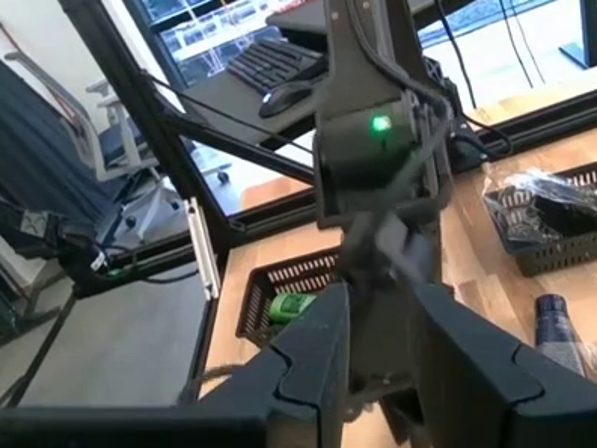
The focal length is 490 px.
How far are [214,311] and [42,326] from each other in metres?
2.325

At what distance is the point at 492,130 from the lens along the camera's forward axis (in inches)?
29.06

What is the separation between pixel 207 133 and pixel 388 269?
49.6 centimetres

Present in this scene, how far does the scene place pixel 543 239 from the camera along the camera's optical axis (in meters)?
0.493

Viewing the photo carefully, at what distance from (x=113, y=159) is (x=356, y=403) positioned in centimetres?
258.9

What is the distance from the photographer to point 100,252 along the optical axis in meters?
0.853

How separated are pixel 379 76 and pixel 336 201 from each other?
0.086 meters

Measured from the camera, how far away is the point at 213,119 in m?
1.143

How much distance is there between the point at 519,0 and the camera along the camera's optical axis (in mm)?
3238

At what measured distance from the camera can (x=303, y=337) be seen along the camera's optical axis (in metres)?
0.077

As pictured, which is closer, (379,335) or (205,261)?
(379,335)

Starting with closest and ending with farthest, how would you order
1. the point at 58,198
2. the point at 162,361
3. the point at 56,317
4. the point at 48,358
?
the point at 162,361
the point at 48,358
the point at 56,317
the point at 58,198

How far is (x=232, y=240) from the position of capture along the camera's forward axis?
790 millimetres

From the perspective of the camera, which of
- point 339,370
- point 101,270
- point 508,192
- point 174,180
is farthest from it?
point 101,270

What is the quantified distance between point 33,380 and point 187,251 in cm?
185.5

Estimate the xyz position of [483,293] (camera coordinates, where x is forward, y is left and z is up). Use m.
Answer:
(0.515, -0.201, -0.075)

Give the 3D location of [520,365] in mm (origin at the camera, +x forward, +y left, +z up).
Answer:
(65, -31, -19)

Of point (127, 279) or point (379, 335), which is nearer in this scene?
point (379, 335)

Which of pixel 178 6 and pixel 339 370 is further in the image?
pixel 178 6

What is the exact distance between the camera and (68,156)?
9.896 feet

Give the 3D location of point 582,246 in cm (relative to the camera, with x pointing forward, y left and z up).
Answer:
(47.1, -28.8, -2.3)

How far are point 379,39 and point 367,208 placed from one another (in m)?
0.117

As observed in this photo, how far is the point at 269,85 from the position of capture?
43.93 inches
